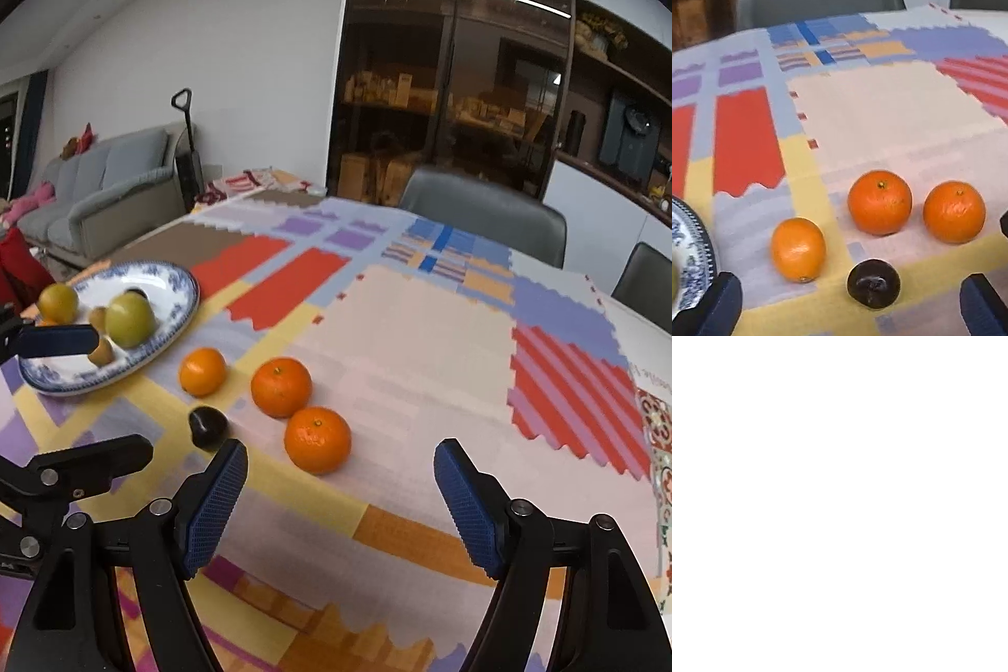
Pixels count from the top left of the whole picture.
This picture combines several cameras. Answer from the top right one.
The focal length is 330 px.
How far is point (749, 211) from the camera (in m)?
0.229
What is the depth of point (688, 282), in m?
0.175
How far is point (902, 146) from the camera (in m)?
0.277
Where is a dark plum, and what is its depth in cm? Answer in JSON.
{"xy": [874, 284], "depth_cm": 16.2}
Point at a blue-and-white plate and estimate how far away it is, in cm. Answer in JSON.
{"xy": [683, 225], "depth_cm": 20.5}
